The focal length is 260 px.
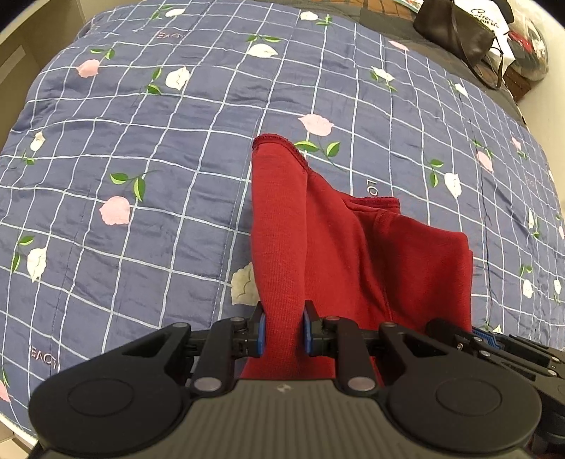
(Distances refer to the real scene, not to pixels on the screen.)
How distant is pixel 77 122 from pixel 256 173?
0.398m

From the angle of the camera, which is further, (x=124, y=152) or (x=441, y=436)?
(x=124, y=152)

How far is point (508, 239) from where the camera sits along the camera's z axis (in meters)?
0.395

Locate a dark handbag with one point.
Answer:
(455, 31)

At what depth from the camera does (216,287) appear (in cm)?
29.0

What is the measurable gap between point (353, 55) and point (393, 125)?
0.642 feet

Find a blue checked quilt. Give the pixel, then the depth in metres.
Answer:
[176, 184], 0.315 metres

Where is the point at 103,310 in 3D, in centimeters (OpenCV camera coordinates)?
(-22.2, 8.0, 25.8)

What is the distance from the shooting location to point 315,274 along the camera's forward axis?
200 millimetres

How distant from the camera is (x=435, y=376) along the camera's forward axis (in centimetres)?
5.7

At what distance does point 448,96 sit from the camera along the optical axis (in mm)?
458

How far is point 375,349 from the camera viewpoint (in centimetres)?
9.4

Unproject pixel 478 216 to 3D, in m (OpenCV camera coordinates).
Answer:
(0.363, -0.053, 0.391)

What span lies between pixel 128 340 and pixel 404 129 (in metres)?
0.530

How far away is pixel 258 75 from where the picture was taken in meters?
0.377

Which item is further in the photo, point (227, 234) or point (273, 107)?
point (273, 107)

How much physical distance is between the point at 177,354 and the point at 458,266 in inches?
7.93

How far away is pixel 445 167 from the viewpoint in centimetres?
39.7
